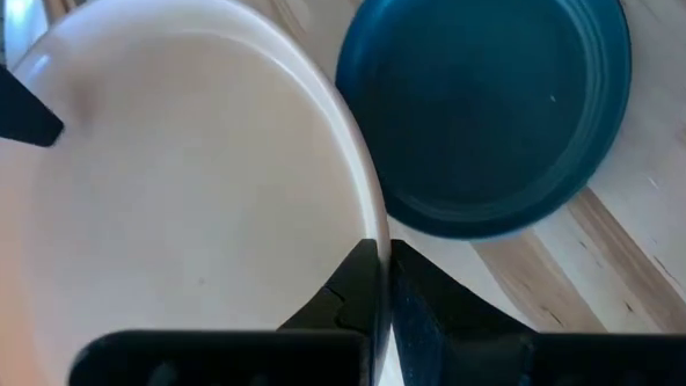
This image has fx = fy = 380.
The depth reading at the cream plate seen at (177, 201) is 149 mm.
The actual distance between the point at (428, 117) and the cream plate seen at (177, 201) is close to 197 mm.
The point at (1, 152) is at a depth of 160 mm.
